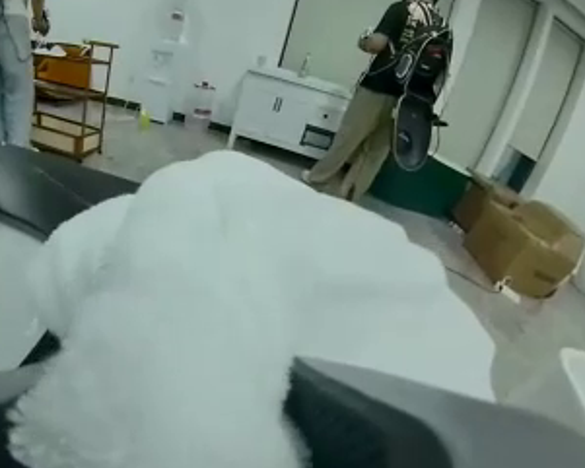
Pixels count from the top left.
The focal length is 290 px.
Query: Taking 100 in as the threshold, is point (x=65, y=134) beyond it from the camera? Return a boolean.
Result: False
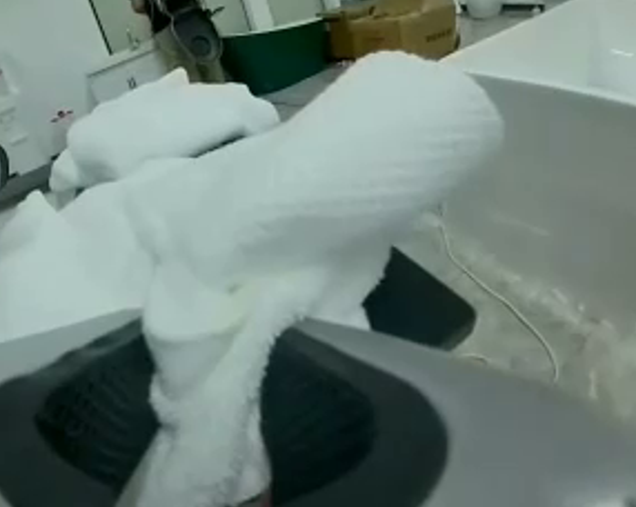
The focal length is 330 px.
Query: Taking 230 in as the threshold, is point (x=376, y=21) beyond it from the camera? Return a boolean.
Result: False
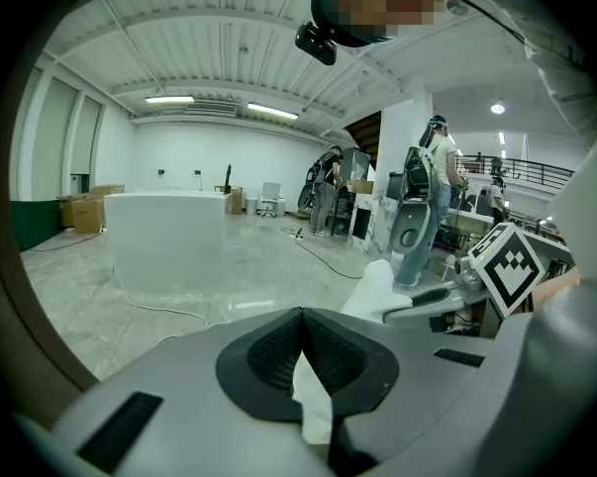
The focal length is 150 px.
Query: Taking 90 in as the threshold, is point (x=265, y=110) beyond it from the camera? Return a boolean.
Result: True
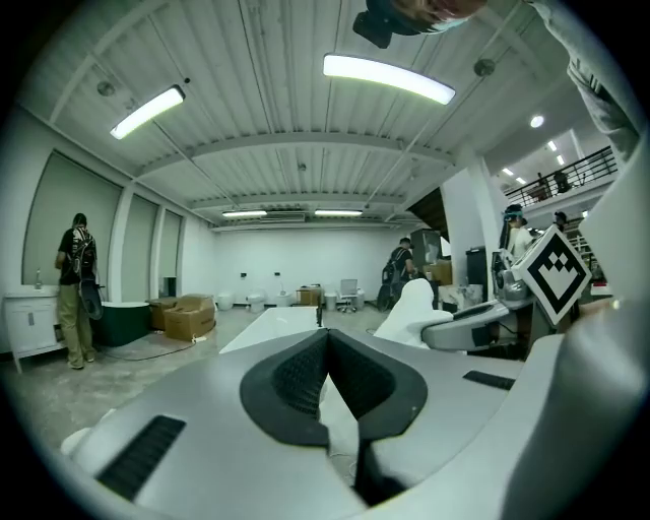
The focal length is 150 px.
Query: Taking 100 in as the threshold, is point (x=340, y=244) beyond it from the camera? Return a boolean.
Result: True
